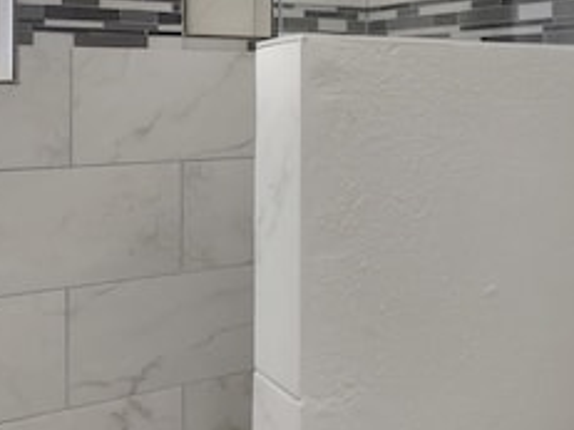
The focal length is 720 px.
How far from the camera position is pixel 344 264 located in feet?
3.68

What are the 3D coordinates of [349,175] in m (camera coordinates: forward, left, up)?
(1.10, -0.09, 0.07)

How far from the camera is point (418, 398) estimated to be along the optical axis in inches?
48.3

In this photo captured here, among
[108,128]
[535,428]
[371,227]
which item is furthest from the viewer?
[108,128]

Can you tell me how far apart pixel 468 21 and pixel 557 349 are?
68cm

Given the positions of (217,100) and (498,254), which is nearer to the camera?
(498,254)

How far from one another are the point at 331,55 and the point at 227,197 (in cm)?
110

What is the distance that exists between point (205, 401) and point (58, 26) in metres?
1.14

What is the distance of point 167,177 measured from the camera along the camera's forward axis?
201 centimetres

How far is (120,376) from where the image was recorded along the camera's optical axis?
203 centimetres

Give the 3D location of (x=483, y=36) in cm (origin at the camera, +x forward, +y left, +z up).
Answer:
(153, -43, 39)

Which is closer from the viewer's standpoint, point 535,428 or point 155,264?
point 535,428

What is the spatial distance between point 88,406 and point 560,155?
4.48ft

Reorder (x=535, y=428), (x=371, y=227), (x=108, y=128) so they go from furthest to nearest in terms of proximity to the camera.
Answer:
(x=108, y=128), (x=535, y=428), (x=371, y=227)

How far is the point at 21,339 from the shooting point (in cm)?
188

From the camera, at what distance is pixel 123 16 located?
6.16 feet

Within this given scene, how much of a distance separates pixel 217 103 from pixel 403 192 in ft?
3.33

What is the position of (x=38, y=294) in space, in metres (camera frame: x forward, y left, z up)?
(1.88, 0.64, -0.19)

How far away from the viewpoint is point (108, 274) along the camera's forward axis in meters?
1.97

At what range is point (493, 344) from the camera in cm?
130

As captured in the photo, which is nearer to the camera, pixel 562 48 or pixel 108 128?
pixel 562 48

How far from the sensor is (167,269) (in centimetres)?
205

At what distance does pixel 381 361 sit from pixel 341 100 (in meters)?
0.42
